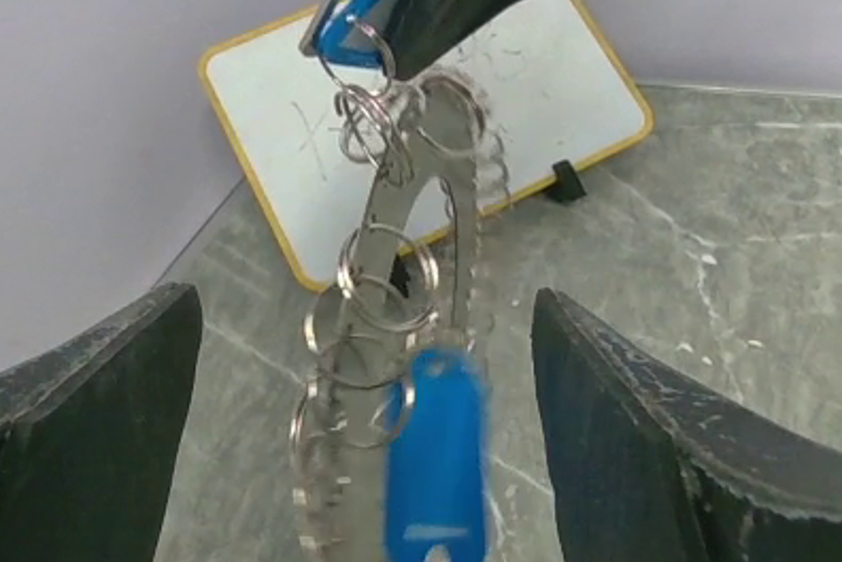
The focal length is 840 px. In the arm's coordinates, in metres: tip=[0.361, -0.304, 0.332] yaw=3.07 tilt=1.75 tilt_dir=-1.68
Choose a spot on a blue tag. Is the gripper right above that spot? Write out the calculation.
Blue tag: pixel (434, 465)
Spot straight below the gripper: (442, 420)
Gap right in the picture ≈ -0.003 m
Gap up in the picture ≈ -0.006 m
Picture right, in the arm's axes = (cos(yaw), sin(yaw)) = (cos(3.07), sin(3.07)) = (-0.997, 0.072)
Picture up, in the arm's axes = (-sin(yaw), cos(yaw)) = (-0.072, -0.997)
Move = gap right · picture right + gap up · picture up = -0.003 · (-0.997, 0.072) + (-0.006) · (-0.072, -0.997) = (0.003, 0.006) m
New position = tip + move = (0.361, -0.304) + (0.003, 0.006) = (0.364, -0.298) m
Distance to move = √(0.003² + 0.006²) = 0.007 m
Lined up (within 0.02 m)? 0.007 < 0.02, so yes
